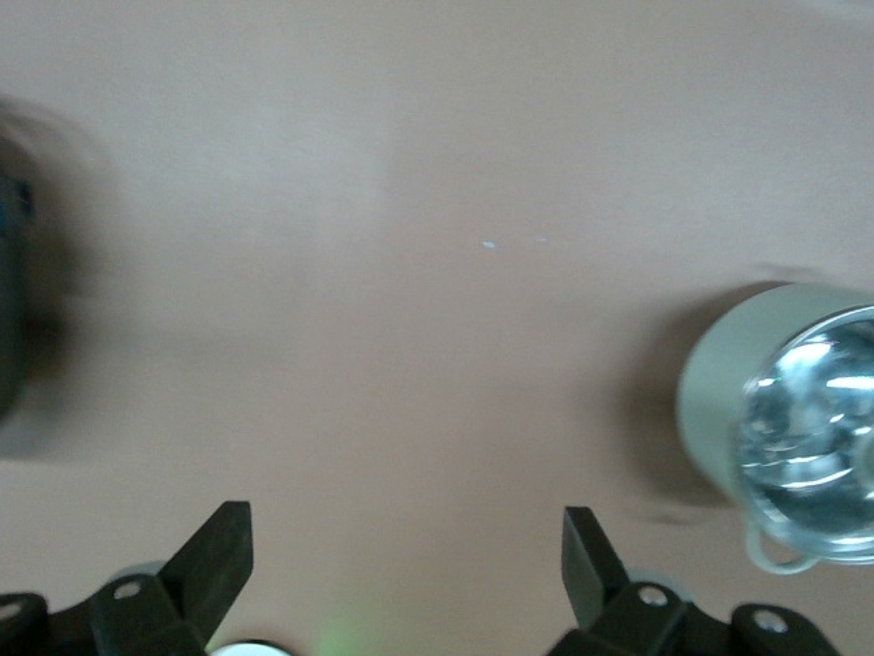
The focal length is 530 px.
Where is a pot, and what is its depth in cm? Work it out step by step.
Pixel: (717, 397)
Endpoints: (775, 289), (775, 571)
Size in pixels = 571 - 289 = 282 px
True size ≈ 27.7 cm
Depth = focal length · true size / size in pixels = 530 · 27.7 / 282 = 52.1 cm
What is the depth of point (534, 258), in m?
0.570
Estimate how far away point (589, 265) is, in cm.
57.0
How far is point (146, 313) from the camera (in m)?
0.595
